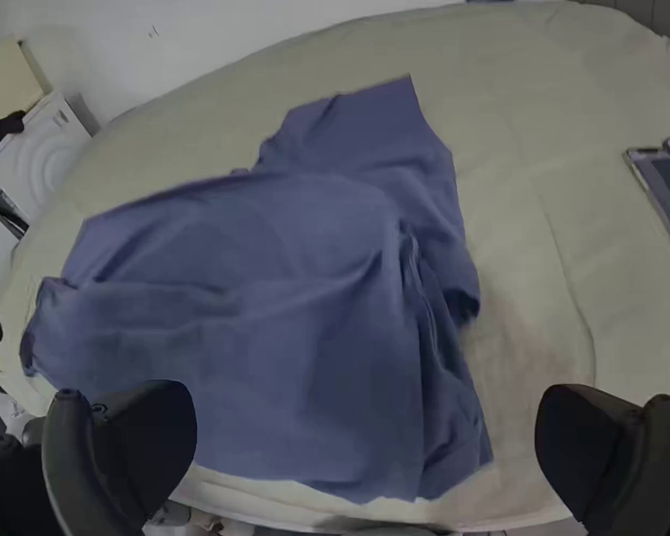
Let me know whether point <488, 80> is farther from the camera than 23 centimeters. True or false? true
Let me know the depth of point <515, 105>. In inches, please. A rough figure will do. 12
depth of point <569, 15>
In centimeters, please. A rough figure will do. 43
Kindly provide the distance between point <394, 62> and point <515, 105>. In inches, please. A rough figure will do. 11
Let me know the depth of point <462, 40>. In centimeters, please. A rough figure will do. 47
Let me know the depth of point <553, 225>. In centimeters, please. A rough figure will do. 22
